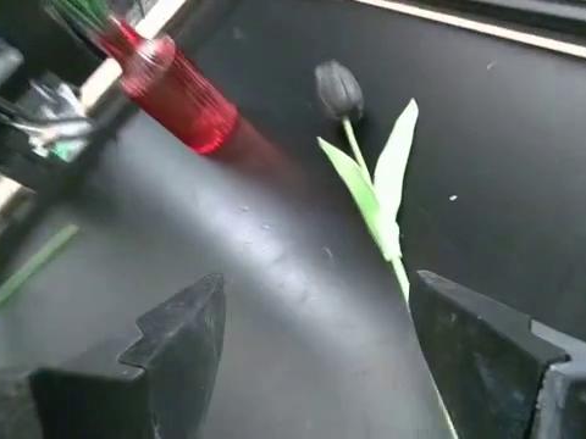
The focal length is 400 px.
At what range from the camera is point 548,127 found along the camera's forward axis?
8.66 inches

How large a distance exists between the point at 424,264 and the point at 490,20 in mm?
181

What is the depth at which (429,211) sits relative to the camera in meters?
0.233

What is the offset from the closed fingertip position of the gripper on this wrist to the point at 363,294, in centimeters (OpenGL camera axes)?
(3.1, -2.5, -12.2)

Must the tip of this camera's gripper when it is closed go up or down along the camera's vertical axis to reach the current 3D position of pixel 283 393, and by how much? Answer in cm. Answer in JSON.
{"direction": "down", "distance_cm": 8.2}

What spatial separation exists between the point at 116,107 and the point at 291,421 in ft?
1.490

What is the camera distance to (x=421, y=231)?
23.1cm

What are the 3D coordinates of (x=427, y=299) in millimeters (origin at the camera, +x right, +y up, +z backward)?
(32, -19, -95)

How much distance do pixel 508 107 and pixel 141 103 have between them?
26.7 cm

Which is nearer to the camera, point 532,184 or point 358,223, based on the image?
point 532,184

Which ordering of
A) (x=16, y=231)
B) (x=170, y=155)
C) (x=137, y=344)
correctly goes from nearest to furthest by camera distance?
(x=137, y=344) → (x=170, y=155) → (x=16, y=231)

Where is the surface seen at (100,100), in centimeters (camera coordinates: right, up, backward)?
(-25.8, 15.9, -52.8)

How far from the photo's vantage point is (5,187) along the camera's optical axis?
535mm

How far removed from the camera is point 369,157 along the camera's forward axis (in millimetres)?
273

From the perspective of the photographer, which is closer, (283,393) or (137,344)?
(137,344)

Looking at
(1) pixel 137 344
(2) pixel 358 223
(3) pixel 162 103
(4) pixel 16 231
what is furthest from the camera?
(4) pixel 16 231

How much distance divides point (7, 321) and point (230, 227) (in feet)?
1.004

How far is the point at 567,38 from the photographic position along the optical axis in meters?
0.236

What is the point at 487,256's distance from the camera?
206 millimetres

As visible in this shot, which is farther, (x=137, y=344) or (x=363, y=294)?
(x=363, y=294)

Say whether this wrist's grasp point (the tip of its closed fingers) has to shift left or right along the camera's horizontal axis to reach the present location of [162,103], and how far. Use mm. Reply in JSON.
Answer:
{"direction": "left", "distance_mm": 114}

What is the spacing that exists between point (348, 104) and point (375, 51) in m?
0.070

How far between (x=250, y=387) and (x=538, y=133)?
0.732 ft

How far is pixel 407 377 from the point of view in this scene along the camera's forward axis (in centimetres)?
19.9

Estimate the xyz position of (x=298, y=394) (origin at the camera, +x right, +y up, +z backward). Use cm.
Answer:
(0.3, -9.9, -22.4)

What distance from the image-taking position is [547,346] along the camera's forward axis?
65 mm

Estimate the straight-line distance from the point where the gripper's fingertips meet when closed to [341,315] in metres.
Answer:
0.130
